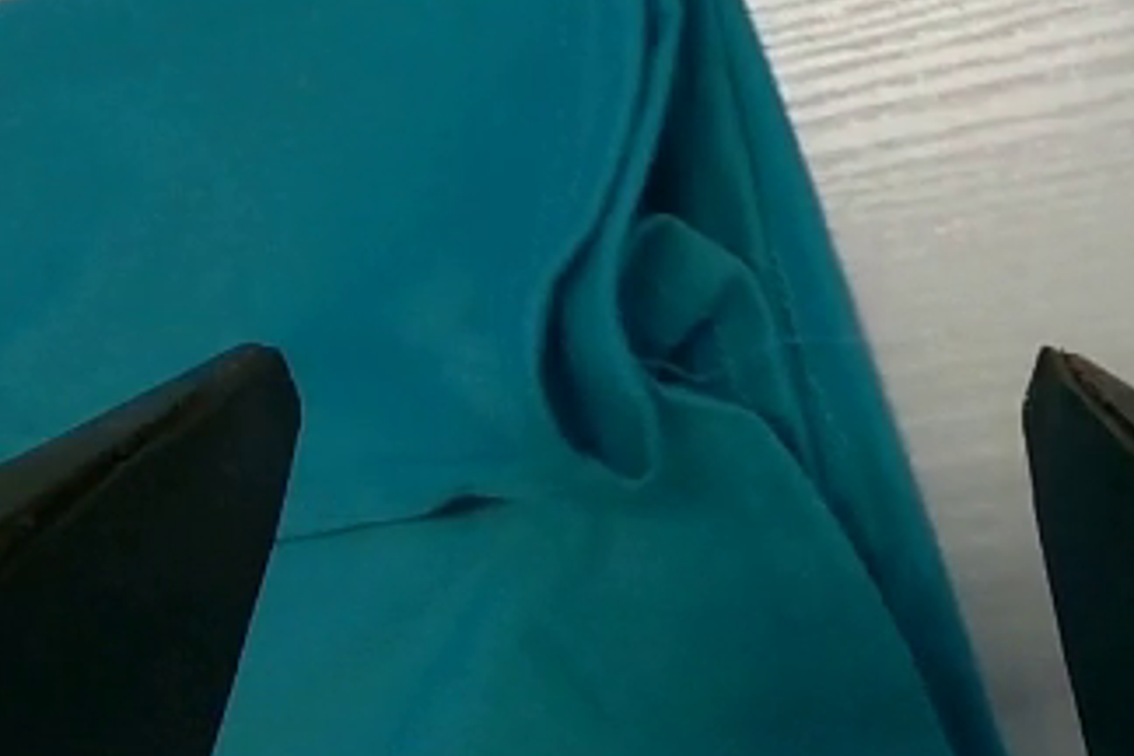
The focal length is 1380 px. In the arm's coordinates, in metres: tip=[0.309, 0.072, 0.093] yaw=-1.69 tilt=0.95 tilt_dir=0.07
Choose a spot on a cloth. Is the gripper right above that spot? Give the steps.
Cloth: pixel (610, 722)
Spot straight below the gripper: (793, 355)
Gap right in the image ≈ -0.031 m
Gap up in the image ≈ -0.063 m
Image right, in the arm's axes = (cos(yaw), sin(yaw)) = (cos(-1.69), sin(-1.69)) = (-0.119, -0.993)
Image up, in the arm's axes = (-sin(yaw), cos(yaw)) = (0.993, -0.119)
Move = gap right × image right + gap up × image up = -0.031 × (-0.119, -0.993) + (-0.063) × (0.993, -0.119) = (-0.059, 0.038) m
Goal = tip + move = (0.309, 0.072) + (-0.059, 0.038) = (0.250, 0.110) m
Distance to move = √((-0.059)² + 0.038²) = 0.070 m
Lined up (within 0.02 m)? 0.070 ≥ 0.02, so no
